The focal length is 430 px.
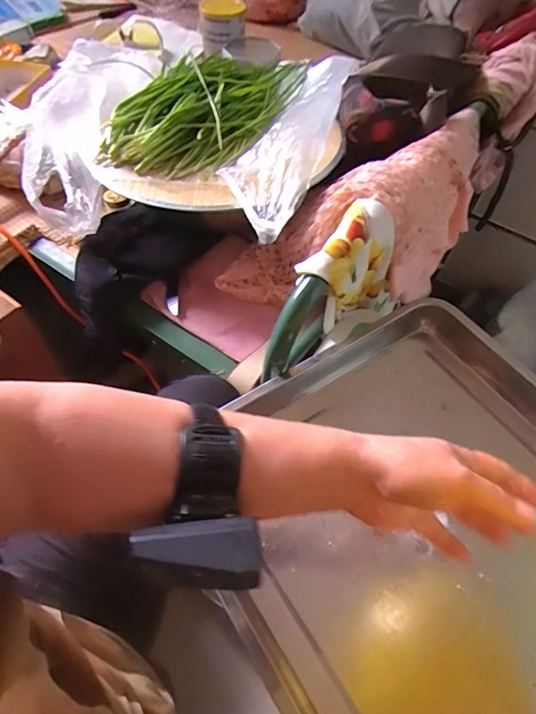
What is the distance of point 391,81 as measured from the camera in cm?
60.3

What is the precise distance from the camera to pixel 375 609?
513mm

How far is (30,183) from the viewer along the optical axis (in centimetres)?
56.2

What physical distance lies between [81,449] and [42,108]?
1.821ft

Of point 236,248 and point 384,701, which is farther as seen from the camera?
point 236,248

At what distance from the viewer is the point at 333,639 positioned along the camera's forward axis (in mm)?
514

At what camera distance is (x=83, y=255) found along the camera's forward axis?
0.62m

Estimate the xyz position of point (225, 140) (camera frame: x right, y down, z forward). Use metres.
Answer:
(-0.057, -0.293, 0.578)

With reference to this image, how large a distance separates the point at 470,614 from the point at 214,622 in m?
0.39

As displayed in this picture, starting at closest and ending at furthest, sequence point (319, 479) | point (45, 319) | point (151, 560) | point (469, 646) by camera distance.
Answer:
1. point (151, 560)
2. point (319, 479)
3. point (469, 646)
4. point (45, 319)

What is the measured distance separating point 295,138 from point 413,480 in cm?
40.5

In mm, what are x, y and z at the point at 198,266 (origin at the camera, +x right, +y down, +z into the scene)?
(-104, -135, 640)

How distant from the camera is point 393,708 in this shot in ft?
1.56

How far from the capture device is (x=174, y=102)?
57.4 centimetres

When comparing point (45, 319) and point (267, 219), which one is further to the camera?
point (45, 319)

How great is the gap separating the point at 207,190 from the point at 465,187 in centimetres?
33.2

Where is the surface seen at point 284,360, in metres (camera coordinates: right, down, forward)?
(0.018, 0.003, 0.462)

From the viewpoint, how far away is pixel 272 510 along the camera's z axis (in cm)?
28.2

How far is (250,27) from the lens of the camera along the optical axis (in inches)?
36.90

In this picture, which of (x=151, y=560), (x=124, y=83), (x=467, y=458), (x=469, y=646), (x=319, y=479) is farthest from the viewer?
(x=124, y=83)

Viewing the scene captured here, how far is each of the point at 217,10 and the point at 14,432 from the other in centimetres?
98.5

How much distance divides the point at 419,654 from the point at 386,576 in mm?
85
